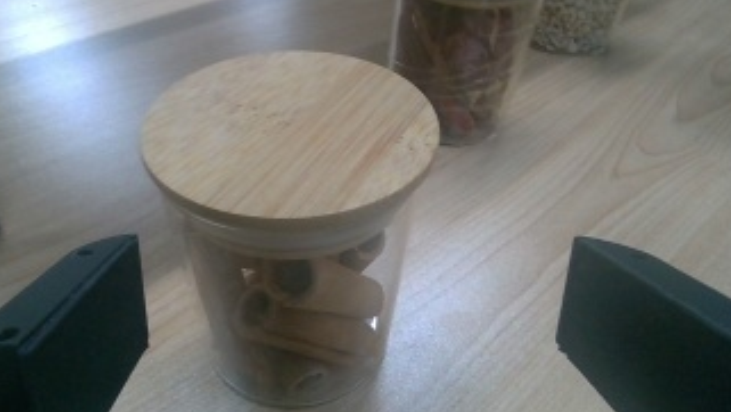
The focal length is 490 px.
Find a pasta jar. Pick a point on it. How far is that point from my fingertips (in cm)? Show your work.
Where the fingertips would meet: pixel (354, 256), depth ≈ 11.2 cm
Pasta jar: pixel (290, 135), depth ≈ 10.9 cm
Ahead = object depth - fingertip depth = 10.9 - 11.2 = -0.3 cm
Right of the fingertips ≈ -1.4 cm
Down from the fingertips ≈ -2.7 cm
Distance = √(ahead² + right² + down²) = √((-0.3)² + (-1.4)² + (-2.7)²) = 3.1 cm
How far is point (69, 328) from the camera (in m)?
0.071
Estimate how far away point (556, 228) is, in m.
0.207
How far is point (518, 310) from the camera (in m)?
0.178
